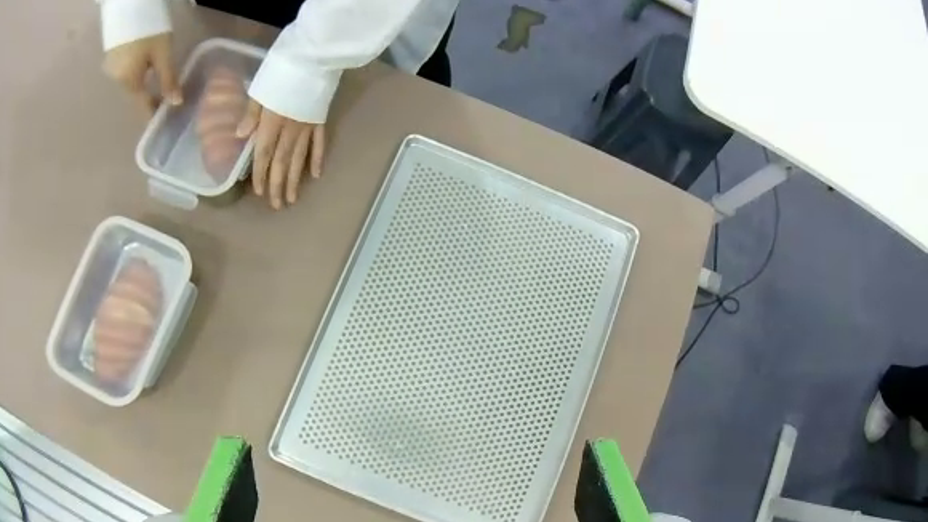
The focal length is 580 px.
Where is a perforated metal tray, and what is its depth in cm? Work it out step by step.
Location: (439, 396)
Opposite edges: (394, 509), (531, 183)
Span in pixels = √((531 − 394)² + (509 − 183)²) = 354 px
Physical span ≈ 40.7 cm
Distance from the camera = focal length × physical span ÷ span in pixels = 580 × 40.7 ÷ 354 = 66.7 cm
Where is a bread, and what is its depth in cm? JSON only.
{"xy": [130, 311], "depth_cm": 59.5}
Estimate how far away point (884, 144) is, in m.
0.740
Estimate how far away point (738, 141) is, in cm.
166.5
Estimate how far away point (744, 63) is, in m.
0.746
